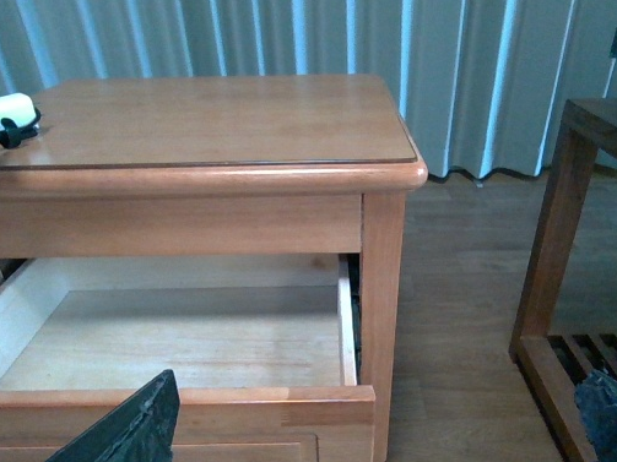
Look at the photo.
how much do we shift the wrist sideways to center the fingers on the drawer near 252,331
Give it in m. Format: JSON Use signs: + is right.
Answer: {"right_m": -0.095}
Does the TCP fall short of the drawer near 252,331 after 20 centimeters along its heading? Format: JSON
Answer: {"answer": true}
